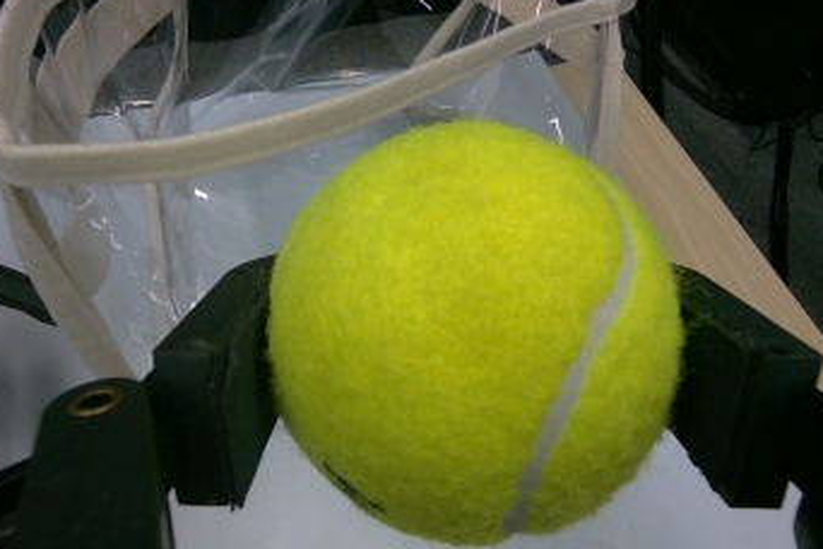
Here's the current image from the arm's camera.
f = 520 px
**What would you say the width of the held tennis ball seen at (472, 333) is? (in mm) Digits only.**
50

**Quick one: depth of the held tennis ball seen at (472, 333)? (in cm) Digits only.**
4.9

